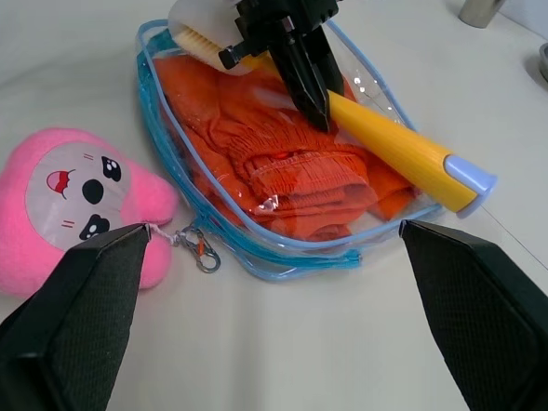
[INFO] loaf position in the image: Not in the image
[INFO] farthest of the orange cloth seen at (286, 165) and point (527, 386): The orange cloth seen at (286, 165)
